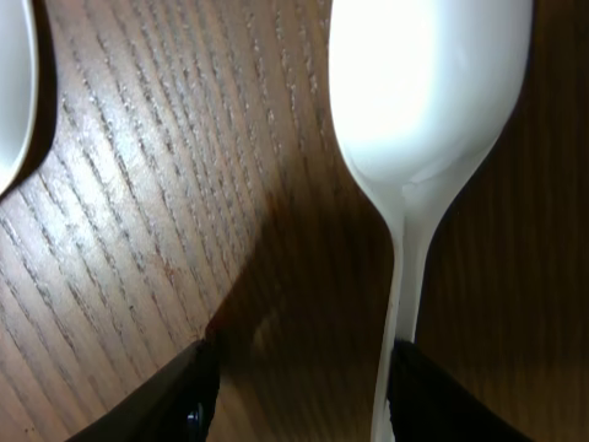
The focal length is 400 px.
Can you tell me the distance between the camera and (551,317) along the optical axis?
90 mm

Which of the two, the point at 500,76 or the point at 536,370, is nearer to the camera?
the point at 500,76

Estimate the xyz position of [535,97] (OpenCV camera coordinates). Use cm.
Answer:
(4.4, -2.2, 7.2)

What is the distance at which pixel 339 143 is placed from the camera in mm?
76

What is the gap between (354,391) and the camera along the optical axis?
10.1cm

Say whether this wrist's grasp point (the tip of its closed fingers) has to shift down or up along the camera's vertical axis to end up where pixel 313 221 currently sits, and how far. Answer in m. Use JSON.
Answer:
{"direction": "up", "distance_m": 0.034}

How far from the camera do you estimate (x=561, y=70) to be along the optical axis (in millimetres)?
70

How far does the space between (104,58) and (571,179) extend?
0.299ft

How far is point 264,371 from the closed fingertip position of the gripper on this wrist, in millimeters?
9

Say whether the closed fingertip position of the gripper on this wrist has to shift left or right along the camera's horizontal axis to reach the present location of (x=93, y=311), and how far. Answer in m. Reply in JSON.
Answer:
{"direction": "left", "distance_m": 0.047}

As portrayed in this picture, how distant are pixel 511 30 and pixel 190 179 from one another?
0.209 ft

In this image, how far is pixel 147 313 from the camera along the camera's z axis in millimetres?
93

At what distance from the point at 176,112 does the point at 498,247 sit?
0.071 m

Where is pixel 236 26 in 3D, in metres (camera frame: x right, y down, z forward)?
(-0.010, -0.034, 0.069)

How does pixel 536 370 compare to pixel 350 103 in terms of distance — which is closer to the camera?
pixel 350 103

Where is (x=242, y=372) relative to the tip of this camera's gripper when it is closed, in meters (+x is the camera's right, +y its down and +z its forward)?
(-0.013, 0.004, 0.004)

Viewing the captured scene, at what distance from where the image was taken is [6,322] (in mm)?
95

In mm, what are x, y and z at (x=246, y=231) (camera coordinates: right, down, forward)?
(-10, 2, 84)

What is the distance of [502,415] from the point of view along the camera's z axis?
0.339 ft

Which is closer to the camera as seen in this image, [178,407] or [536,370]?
[178,407]

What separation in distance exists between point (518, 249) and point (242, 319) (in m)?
0.063

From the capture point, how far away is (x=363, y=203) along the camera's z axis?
8.1 centimetres

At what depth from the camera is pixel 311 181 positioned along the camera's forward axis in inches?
3.11

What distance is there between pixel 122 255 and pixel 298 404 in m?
0.058
